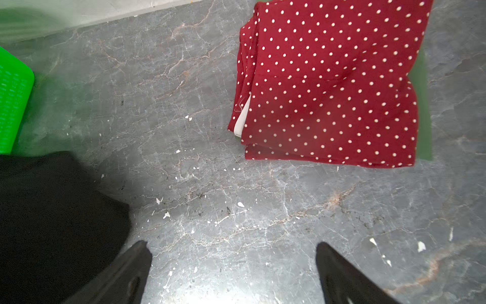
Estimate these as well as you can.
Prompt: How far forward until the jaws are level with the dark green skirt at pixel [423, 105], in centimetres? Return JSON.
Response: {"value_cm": 15.6}

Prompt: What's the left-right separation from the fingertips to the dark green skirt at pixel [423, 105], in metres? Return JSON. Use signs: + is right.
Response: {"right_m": 0.237}

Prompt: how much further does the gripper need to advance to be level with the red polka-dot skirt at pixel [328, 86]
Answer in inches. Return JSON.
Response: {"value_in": 5.4}

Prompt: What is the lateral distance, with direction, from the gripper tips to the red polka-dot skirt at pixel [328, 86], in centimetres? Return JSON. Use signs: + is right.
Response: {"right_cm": 10.2}

